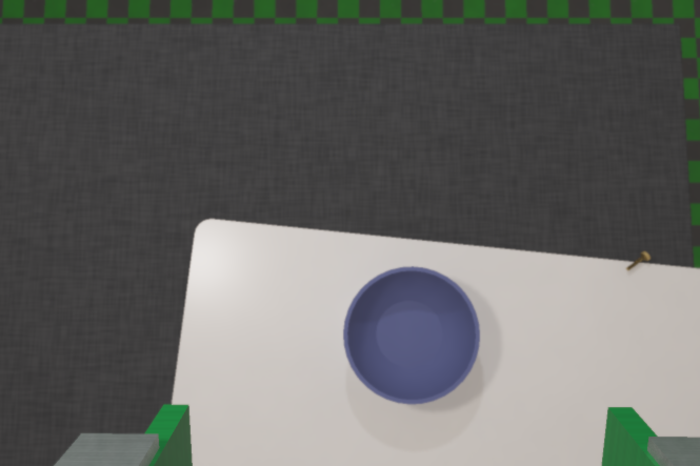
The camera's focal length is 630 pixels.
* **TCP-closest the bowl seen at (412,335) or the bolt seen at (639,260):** The bowl
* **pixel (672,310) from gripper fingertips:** 14.4 inches
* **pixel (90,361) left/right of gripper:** Left
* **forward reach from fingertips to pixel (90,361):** 11.3 inches
